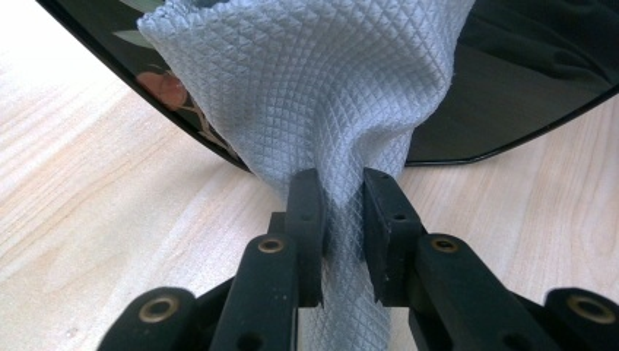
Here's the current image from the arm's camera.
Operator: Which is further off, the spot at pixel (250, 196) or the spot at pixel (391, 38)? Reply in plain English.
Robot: The spot at pixel (250, 196) lies farther out.
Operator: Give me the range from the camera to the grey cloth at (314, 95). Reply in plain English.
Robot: Its depth is about 8.8 cm.
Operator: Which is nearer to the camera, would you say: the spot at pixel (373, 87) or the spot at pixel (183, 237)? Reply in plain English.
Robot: The closer one is the spot at pixel (373, 87).
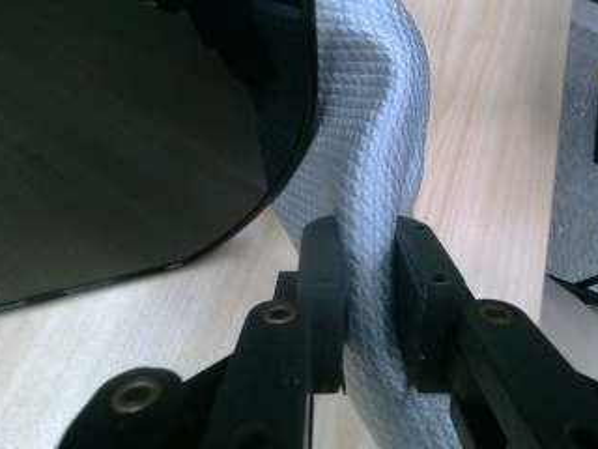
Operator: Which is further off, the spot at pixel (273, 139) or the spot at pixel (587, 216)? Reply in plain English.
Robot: The spot at pixel (587, 216) lies farther out.
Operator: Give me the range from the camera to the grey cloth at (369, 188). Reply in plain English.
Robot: Its depth is about 8.8 cm.
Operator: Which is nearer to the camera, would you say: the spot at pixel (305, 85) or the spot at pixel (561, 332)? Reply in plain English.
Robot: The closer one is the spot at pixel (305, 85).
